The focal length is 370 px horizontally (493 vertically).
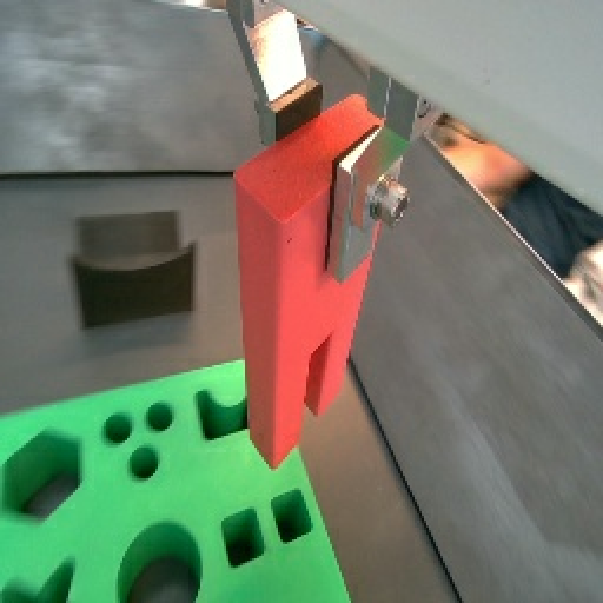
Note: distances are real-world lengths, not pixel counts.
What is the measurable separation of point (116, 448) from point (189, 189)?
36.9cm

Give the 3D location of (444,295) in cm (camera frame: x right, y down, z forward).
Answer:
(16.8, -0.7, 41.3)

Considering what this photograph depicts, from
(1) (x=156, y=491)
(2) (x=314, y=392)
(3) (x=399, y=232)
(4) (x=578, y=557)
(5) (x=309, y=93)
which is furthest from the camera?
(3) (x=399, y=232)

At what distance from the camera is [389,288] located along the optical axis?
45.0 centimetres

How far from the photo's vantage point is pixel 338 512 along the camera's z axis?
1.121 ft

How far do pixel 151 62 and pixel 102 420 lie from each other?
452 millimetres

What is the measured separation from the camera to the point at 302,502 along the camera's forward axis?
0.957ft

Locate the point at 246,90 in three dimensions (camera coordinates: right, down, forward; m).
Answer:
(-0.082, -0.272, 0.625)

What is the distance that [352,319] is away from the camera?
188 millimetres

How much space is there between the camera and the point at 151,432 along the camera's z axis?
29.2cm

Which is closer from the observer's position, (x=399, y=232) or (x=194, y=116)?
(x=399, y=232)

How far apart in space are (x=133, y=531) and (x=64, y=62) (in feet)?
1.665

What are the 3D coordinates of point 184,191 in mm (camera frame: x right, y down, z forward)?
(-170, -130, 571)

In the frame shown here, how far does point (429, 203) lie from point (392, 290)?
99mm

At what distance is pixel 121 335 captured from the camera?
0.399 m

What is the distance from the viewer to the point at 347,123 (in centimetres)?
13.4

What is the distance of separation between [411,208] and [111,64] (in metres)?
0.462

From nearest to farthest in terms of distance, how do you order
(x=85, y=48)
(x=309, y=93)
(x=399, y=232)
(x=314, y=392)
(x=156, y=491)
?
(x=309, y=93)
(x=314, y=392)
(x=156, y=491)
(x=399, y=232)
(x=85, y=48)

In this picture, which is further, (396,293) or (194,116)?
(194,116)

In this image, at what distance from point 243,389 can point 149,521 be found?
11.1 centimetres

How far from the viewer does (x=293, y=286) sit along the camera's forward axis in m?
0.128

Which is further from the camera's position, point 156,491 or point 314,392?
point 156,491

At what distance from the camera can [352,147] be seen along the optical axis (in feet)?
0.416
